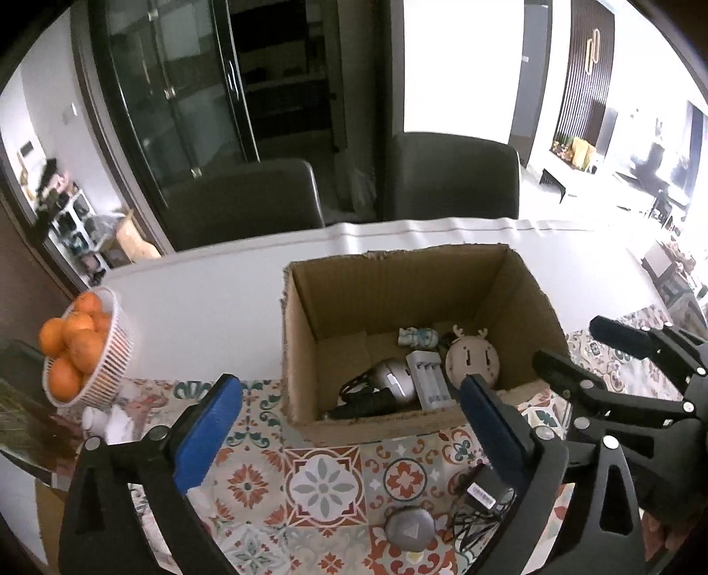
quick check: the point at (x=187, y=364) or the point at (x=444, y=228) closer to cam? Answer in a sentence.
For the point at (x=187, y=364) versus the point at (x=444, y=228), closer to the camera is the point at (x=187, y=364).
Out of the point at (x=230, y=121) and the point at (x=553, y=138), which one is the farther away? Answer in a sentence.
Of the pair the point at (x=230, y=121) and the point at (x=553, y=138), the one farther out is the point at (x=553, y=138).
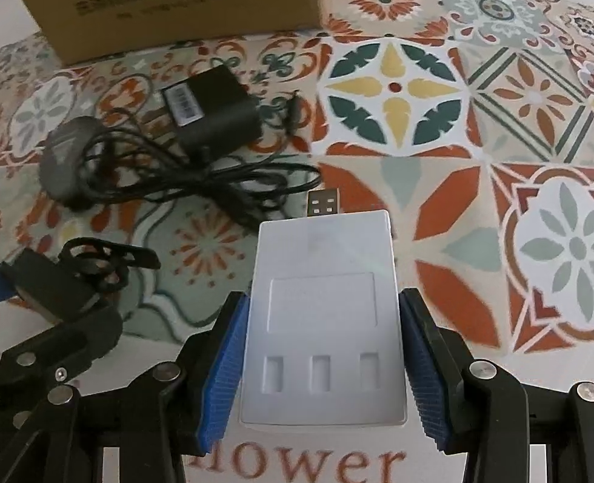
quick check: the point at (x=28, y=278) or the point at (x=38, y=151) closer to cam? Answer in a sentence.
For the point at (x=28, y=278) versus the point at (x=38, y=151), closer to the camera is the point at (x=28, y=278).
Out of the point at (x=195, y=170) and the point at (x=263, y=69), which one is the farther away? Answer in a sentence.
Of the pair the point at (x=195, y=170) and the point at (x=263, y=69), the one farther out is the point at (x=263, y=69).
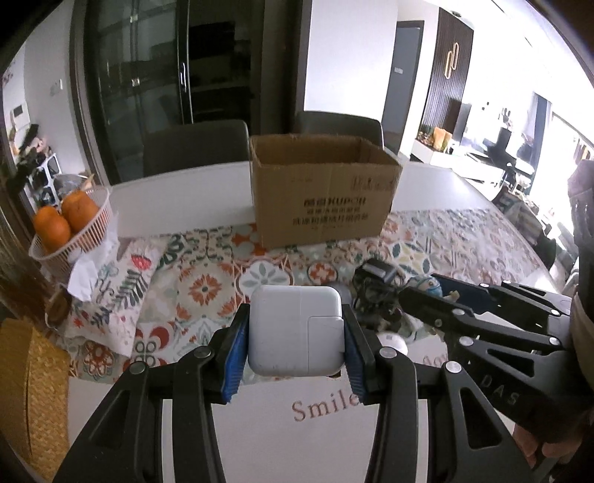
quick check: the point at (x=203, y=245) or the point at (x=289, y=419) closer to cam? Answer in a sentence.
For the point at (x=203, y=245) versus the point at (x=289, y=419), closer to the camera is the point at (x=289, y=419).
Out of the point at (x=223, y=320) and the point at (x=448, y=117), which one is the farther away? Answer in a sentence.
Of the pair the point at (x=223, y=320) and the point at (x=448, y=117), the one farther out is the point at (x=448, y=117).
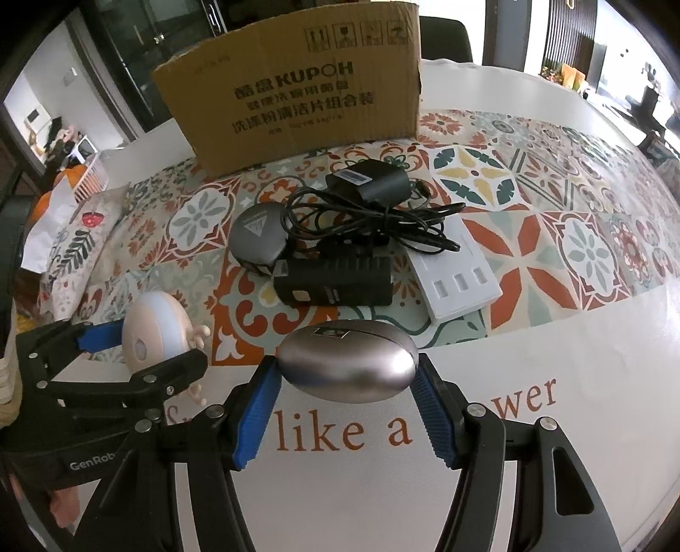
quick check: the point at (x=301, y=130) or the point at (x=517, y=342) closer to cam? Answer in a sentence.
For the point at (x=301, y=130) versus the point at (x=517, y=342), closer to the camera is the point at (x=517, y=342).
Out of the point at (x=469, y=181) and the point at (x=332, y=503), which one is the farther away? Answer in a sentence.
Of the pair the point at (x=469, y=181) and the point at (x=332, y=503), the one farther out is the point at (x=469, y=181).
